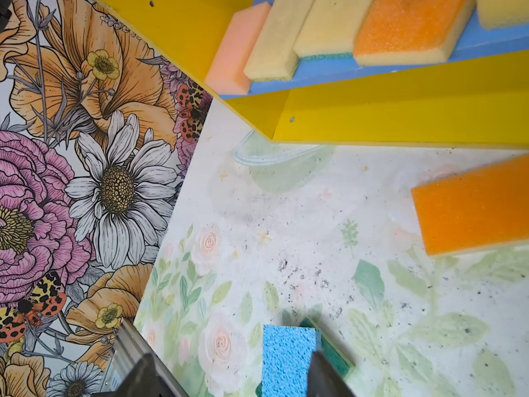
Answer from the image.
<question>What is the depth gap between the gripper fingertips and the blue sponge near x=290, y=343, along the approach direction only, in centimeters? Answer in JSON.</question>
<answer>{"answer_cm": 16.7}</answer>
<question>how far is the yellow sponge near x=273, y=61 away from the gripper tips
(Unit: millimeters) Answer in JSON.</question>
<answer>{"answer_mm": 297}</answer>
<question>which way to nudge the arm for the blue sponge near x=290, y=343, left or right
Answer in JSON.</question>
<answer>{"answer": "right"}</answer>
